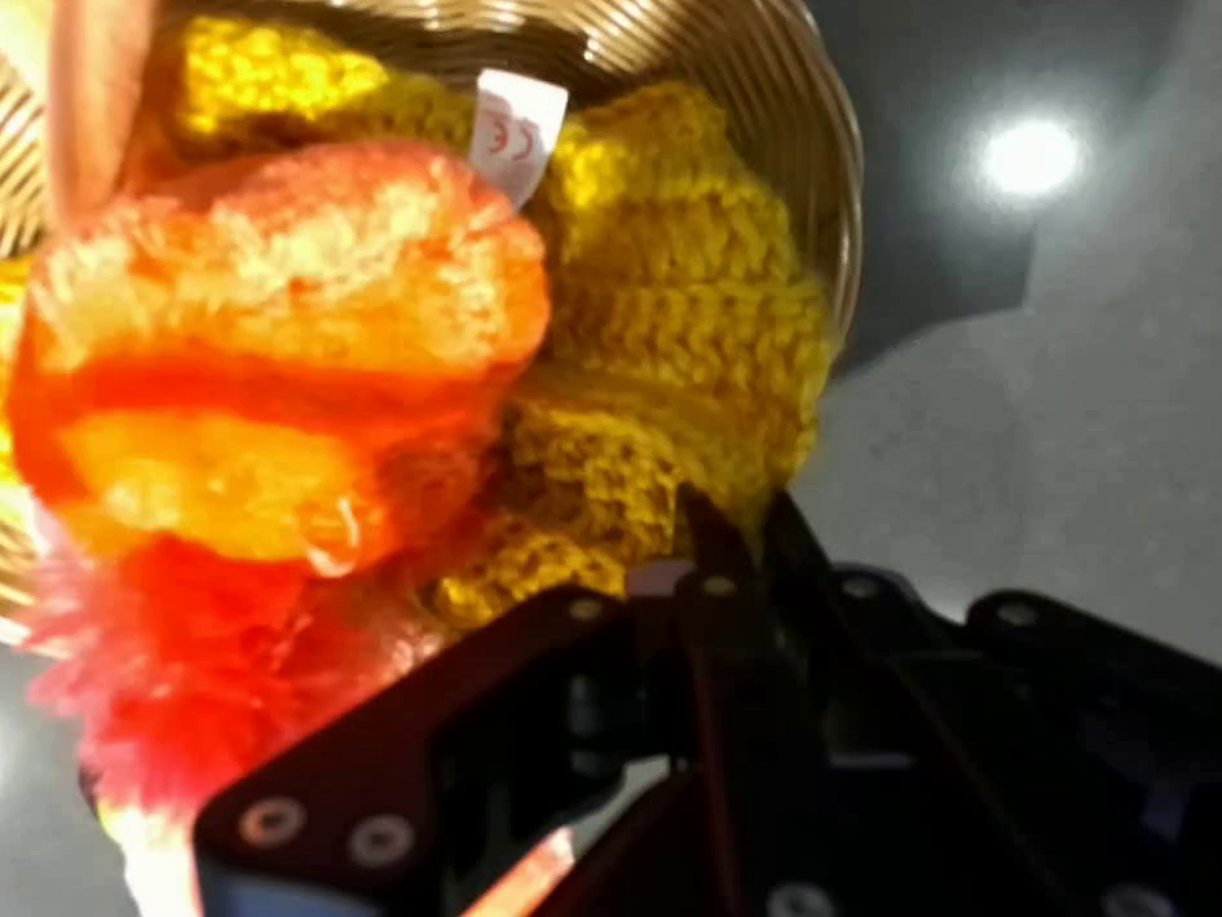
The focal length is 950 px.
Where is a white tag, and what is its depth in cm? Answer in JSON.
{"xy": [516, 129], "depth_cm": 18.9}
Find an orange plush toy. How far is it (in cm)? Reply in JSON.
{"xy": [272, 270], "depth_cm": 16.4}
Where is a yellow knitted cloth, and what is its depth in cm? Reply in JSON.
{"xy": [686, 285], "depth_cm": 17.9}
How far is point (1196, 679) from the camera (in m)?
0.108
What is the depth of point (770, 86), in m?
0.224
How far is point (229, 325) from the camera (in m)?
0.165
